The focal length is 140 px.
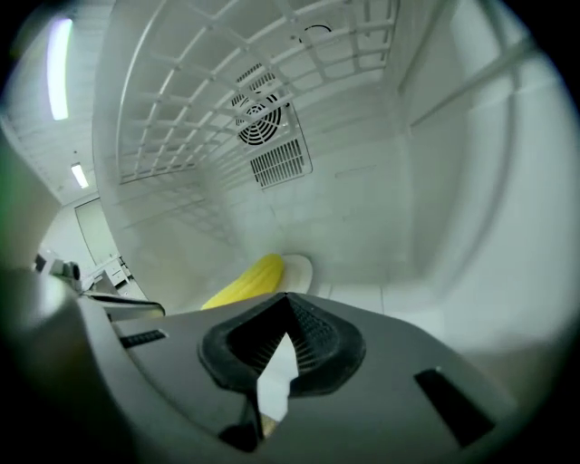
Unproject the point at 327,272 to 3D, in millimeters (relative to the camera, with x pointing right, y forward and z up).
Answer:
(57, 198, -65)

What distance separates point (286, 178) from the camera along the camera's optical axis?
7.48 inches

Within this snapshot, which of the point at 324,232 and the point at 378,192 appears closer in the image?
the point at 378,192

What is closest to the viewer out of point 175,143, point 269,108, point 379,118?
point 379,118

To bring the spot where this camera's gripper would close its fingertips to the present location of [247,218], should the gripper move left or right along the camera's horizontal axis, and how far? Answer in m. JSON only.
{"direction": "left", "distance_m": 0.074}

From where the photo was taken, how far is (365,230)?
6.50 inches

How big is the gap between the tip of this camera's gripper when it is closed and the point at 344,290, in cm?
9.9

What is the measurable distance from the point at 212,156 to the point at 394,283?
35.9 centimetres

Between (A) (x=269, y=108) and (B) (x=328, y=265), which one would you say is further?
(B) (x=328, y=265)

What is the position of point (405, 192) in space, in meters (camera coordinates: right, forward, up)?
(0.129, 0.124, 0.042)

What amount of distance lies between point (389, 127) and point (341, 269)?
19.0 centimetres

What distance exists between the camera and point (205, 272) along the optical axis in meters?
0.248

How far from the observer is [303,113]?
0.141 metres

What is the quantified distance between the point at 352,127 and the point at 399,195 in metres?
0.094

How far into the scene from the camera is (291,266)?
0.700ft

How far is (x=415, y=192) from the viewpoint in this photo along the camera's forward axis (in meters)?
0.116

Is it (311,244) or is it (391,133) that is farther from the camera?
(311,244)

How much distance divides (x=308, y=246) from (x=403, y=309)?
0.152 meters

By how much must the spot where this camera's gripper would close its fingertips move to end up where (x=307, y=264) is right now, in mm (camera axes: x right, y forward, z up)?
(34, 103, -1)

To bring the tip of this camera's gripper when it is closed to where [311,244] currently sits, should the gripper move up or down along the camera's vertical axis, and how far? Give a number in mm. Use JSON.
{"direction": "up", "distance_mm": 30}

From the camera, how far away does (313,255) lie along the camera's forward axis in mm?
216

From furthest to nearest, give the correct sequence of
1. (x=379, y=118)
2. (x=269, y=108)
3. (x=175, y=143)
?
1. (x=175, y=143)
2. (x=269, y=108)
3. (x=379, y=118)

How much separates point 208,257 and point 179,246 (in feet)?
0.215

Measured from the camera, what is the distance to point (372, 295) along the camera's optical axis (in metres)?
0.138

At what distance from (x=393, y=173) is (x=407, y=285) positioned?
0.420 feet

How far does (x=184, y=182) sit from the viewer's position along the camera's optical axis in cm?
22.3

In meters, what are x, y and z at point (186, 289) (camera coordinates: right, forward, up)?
(-0.192, 0.206, -0.111)
